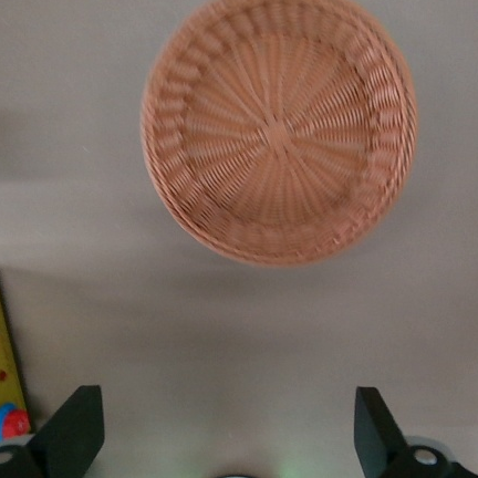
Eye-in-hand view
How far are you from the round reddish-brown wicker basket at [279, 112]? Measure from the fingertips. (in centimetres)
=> 39.5
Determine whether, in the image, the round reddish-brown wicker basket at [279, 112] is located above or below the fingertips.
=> above
